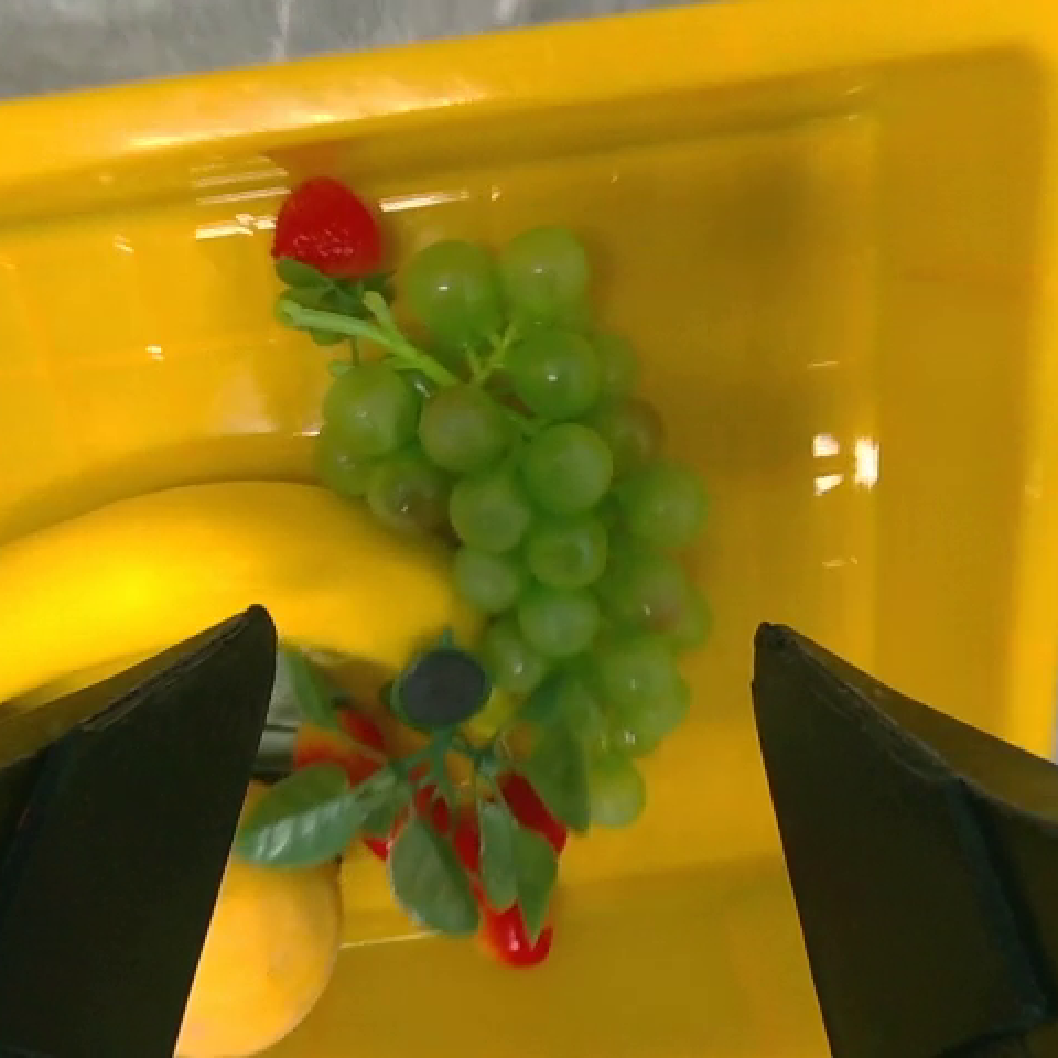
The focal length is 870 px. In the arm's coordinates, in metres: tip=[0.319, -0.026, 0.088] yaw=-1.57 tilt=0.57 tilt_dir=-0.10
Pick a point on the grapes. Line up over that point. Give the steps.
Grapes: at (521, 512)
Going straight down, the gripper lands at: (508, 561)
Gap right in the image ≈ 0.003 m
Gap up in the image ≈ 0.012 m
Image right, in the arm's axes = (cos(yaw), sin(yaw)) = (cos(-1.57), sin(-1.57)) = (0.001, -1.000)
Image up, in the arm's axes = (-sin(yaw), cos(yaw)) = (1.000, 0.001)
Move = gap right × image right + gap up × image up = 0.003 × (0.001, -1.000) + 0.012 × (1.000, 0.001) = (0.012, -0.003) m
Target = tip + move = (0.319, -0.026) + (0.012, -0.003) = (0.331, -0.029) m
Distance to move = √(0.012² + (-0.003)²) = 0.012 m
Lined up before moving (within 0.02 m)? 0.012 < 0.02, so yes
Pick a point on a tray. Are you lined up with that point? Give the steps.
Tray: at (946, 265)
Going straight down, the gripper lands at: (508, 561)
Gap right in the image ≈ 0.092 m
Gap up in the image ≈ 0.062 m
Image right, in the arm's axes = (cos(yaw), sin(yaw)) = (cos(-1.57), sin(-1.57)) = (0.001, -1.000)
Image up, in the arm's axes = (-sin(yaw), cos(yaw)) = (1.000, 0.001)
Move = gap right × image right + gap up × image up = 0.092 × (0.001, -1.000) + 0.062 × (1.000, 0.001) = (0.062, -0.092) m
Target = tip + move = (0.319, -0.026) + (0.062, -0.092) = (0.381, -0.118) m
Distance to move = √(0.062² + (-0.092)²) = 0.111 m
Lined up (within 0.02 m)? 0.111 ≥ 0.02, so no
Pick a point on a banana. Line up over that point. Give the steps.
Banana: at (133, 583)
Going straight down, the gripper lands at: (508, 561)
Gap right in the image ≈ -0.081 m
Gap up in the image ≈ -0.005 m
Image right, in the arm's axes = (cos(yaw), sin(yaw)) = (cos(-1.57), sin(-1.57)) = (0.001, -1.000)
Image up, in the arm's axes = (-sin(yaw), cos(yaw)) = (1.000, 0.001)
Move = gap right × image right + gap up × image up = -0.081 × (0.001, -1.000) + (-0.005) × (1.000, 0.001) = (-0.005, 0.081) m
Target = tip + move = (0.319, -0.026) + (-0.005, 0.081) = (0.314, 0.055) m
Distance to move = √((-0.005)² + 0.081²) = 0.081 m
Lined up before moving (within 0.02 m)? 0.081 ≥ 0.02, so no
